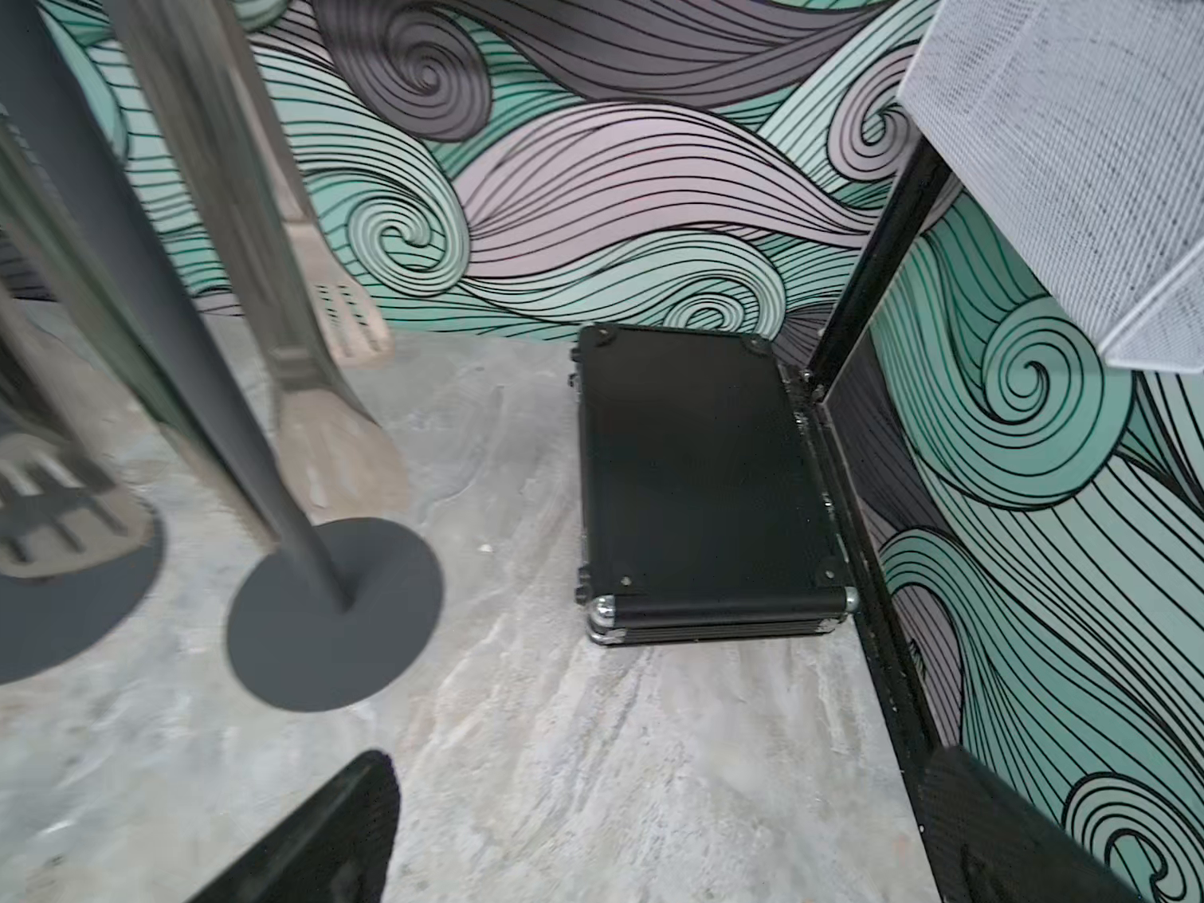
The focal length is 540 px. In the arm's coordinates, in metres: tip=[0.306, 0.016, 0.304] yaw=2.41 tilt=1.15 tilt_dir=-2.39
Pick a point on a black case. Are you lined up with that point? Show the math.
Black case: pixel (714, 555)
Going straight down, the gripper lands at: (552, 892)
Error right in the picture: about 0.099 m
Error up in the picture: about 0.201 m
Picture right, in the arm's axes = (cos(yaw), sin(yaw)) = (cos(2.41), sin(2.41)) = (-0.744, 0.668)
Picture up, in the arm's axes = (-sin(yaw), cos(yaw)) = (-0.668, -0.744)
Move = error right * picture right + error up * picture up = 0.099 * (-0.744, 0.668) + 0.201 * (-0.668, -0.744) = (-0.208, -0.083) m
New position = tip + move = (0.306, 0.016) + (-0.208, -0.083) = (0.098, -0.067) m
Length of the move = sqrt((-0.208)^2 + (-0.083)^2) = 0.224 m
Lined up (within 0.02 m)? 0.224 >= 0.02, so no
